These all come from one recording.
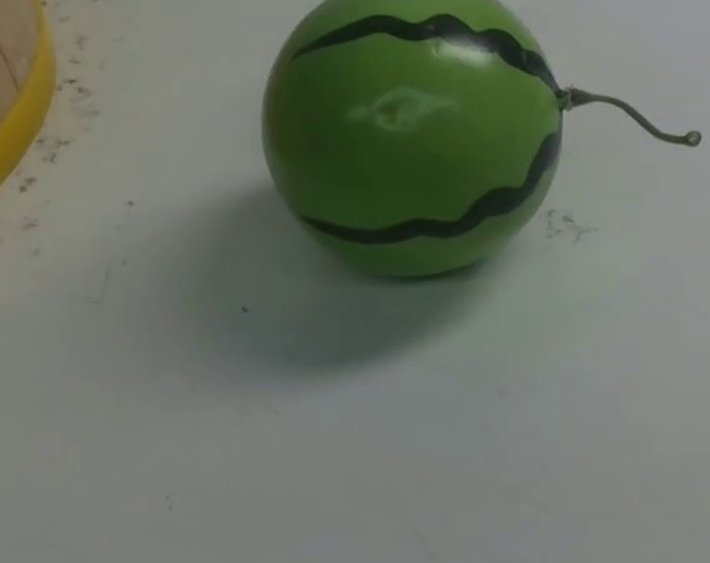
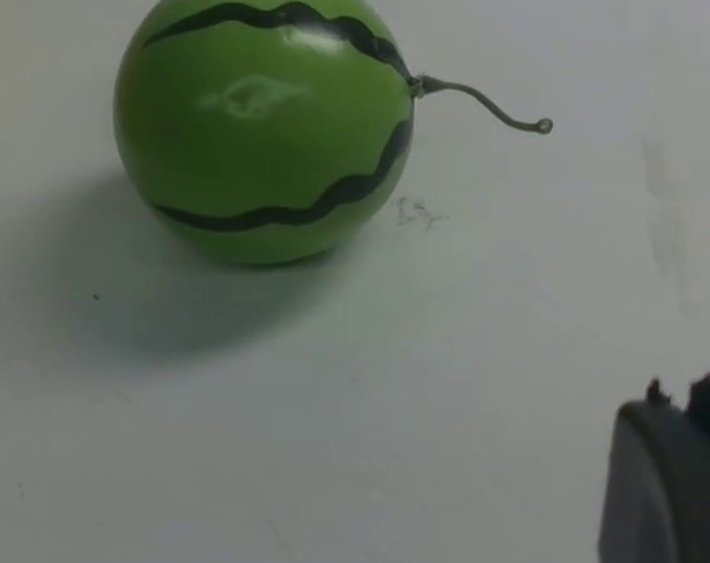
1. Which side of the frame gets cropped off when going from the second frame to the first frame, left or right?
right
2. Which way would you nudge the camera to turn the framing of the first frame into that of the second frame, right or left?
right
